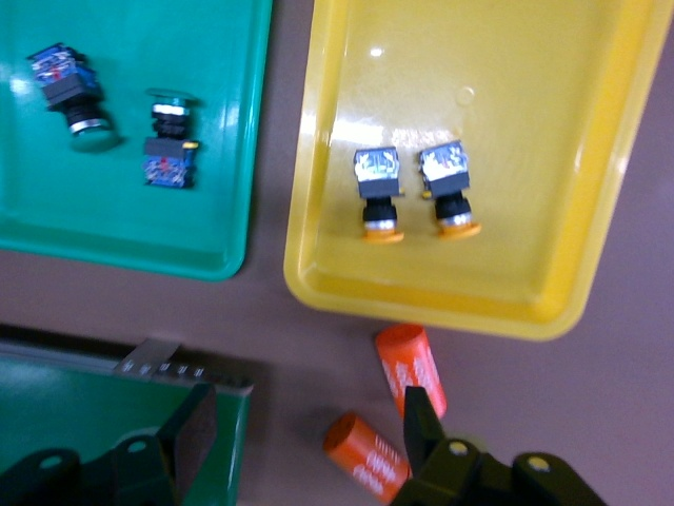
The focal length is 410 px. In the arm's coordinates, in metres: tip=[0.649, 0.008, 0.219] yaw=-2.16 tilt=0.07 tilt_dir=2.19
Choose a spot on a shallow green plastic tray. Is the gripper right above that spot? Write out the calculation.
Shallow green plastic tray: pixel (71, 205)
Where the gripper would land: (331, 277)
Gap right in the image ~ -0.239 m
Gap up in the image ~ 0.070 m
Image right, in the arm's axes = (cos(yaw), sin(yaw)) = (cos(-2.16), sin(-2.16)) = (-0.556, -0.831)
Image up, in the arm's axes = (-sin(yaw), cos(yaw)) = (0.831, -0.556)
Move = gap right * image right + gap up * image up = -0.239 * (-0.556, -0.831) + 0.070 * (0.831, -0.556) = (0.191, 0.160) m
Target = tip + move = (0.649, 0.008) + (0.191, 0.160) = (0.840, 0.168) m
Length of the move = sqrt(0.191**2 + 0.160**2) = 0.249 m
Lined up (within 0.02 m)? 0.249 >= 0.02, so no
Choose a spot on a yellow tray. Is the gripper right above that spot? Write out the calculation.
Yellow tray: pixel (539, 83)
Where the gripper would land: (331, 277)
Gap right in the image ~ 0.178 m
Gap up in the image ~ 0.165 m
Image right, in the arm's axes = (cos(yaw), sin(yaw)) = (cos(-2.16), sin(-2.16)) = (-0.556, -0.831)
Image up, in the arm's axes = (-sin(yaw), cos(yaw)) = (0.831, -0.556)
Move = gap right * image right + gap up * image up = 0.178 * (-0.556, -0.831) + 0.165 * (0.831, -0.556) = (0.038, -0.240) m
Target = tip + move = (0.649, 0.008) + (0.038, -0.240) = (0.687, -0.232) m
Length of the move = sqrt(0.038**2 + (-0.240)**2) = 0.243 m
Lined up (within 0.02 m)? 0.243 >= 0.02, so no
